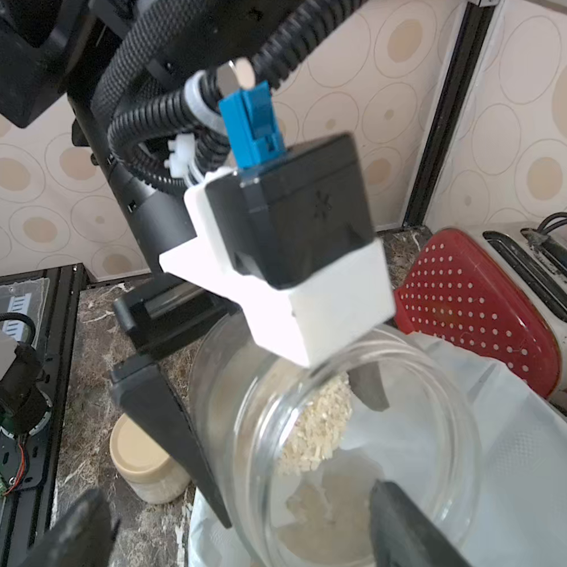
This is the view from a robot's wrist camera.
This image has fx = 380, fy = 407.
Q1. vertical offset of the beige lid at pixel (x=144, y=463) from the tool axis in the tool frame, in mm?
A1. It's 260 millimeters down in the gripper's frame.

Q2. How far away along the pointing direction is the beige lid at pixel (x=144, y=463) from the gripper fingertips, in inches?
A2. The beige lid at pixel (x=144, y=463): 9.1 inches.

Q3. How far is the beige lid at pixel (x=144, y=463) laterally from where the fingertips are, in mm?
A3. Around 106 millimeters to the left.

